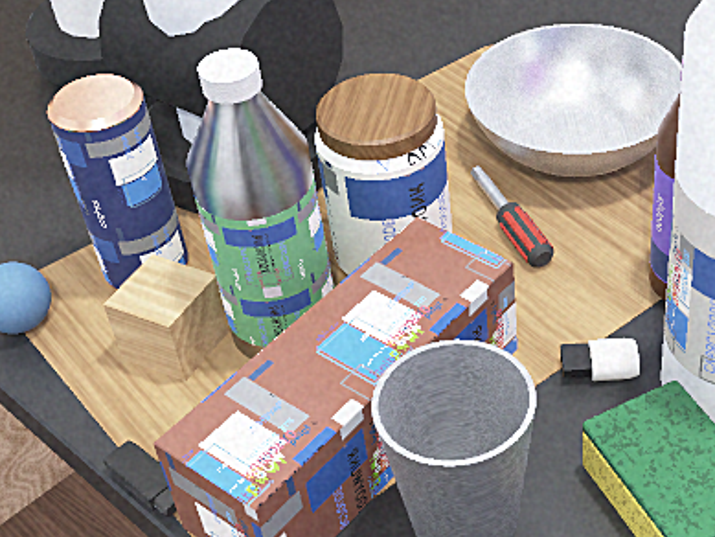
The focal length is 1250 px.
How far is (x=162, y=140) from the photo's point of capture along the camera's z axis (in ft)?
2.848

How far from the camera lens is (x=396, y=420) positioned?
2.043 ft

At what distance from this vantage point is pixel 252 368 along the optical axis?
2.146 feet

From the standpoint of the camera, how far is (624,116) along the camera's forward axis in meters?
0.881

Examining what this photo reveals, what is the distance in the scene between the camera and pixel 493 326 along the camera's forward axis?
701 millimetres

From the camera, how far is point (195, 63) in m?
0.784

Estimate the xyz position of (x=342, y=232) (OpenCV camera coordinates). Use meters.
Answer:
(-0.009, -0.022, 0.767)

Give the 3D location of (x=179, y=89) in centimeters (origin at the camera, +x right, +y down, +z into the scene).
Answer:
(-11.0, -11.2, 80.6)

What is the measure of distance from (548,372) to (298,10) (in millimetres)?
276

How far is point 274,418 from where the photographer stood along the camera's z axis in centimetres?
62.8

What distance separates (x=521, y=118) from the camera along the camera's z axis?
2.916 ft

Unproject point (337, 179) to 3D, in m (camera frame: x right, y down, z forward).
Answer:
(-0.012, -0.052, 0.736)

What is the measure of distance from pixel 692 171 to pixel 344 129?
0.221 meters

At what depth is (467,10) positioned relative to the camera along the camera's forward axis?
1016 mm
